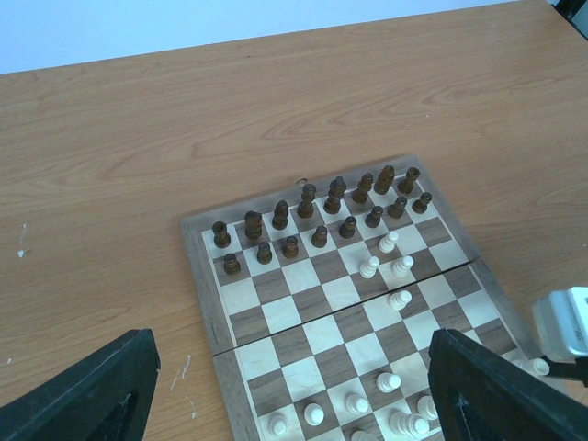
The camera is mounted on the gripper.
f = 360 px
estimated depth of point 30,299: 34.8cm
point 242,390 vs point 20,116 closest: Point 242,390
point 320,236 distance from point 20,116: 41.6cm
depth to point 82,329: 33.9cm
distance camera to point 320,236: 35.1cm
point 82,329–point 63,46 distance: 38.6cm
depth at point 63,46: 48.2cm
